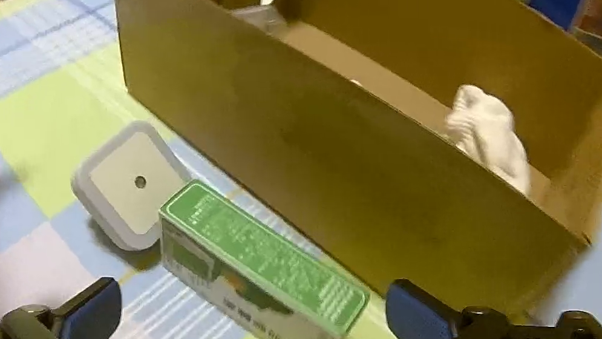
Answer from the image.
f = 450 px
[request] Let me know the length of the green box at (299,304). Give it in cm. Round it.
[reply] approximately 11 cm
